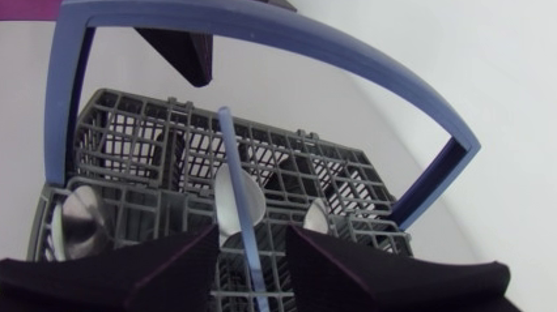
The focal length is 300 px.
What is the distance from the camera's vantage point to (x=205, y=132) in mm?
181

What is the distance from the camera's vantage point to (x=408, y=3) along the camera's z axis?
2.005 feet

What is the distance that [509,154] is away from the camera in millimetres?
433

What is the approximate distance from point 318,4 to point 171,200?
936 millimetres

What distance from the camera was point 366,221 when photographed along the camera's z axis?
0.616 ft

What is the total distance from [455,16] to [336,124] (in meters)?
0.37

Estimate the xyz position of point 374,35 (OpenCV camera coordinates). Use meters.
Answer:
(0.255, -0.312, 0.705)

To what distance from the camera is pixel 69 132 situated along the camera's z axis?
0.321 feet

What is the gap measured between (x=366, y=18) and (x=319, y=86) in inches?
11.05

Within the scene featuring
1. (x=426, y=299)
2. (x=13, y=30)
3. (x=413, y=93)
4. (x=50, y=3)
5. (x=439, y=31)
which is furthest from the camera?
(x=439, y=31)

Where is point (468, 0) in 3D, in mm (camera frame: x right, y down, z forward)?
(415, -328, 477)

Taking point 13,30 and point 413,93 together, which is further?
point 13,30

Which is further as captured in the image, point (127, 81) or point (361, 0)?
point (361, 0)

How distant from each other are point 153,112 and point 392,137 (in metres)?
0.56

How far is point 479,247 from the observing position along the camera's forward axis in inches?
18.45

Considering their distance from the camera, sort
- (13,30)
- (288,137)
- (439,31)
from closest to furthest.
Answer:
(288,137)
(13,30)
(439,31)

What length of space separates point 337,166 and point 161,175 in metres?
0.14

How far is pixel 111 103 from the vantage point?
0.16m

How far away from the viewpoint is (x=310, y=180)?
0.20 meters

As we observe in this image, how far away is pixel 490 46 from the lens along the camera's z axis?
45.2 cm

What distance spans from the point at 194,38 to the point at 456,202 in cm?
58.0

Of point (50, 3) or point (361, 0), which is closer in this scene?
point (50, 3)

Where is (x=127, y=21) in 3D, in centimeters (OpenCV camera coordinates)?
(-4.4, -4.0, 7.3)
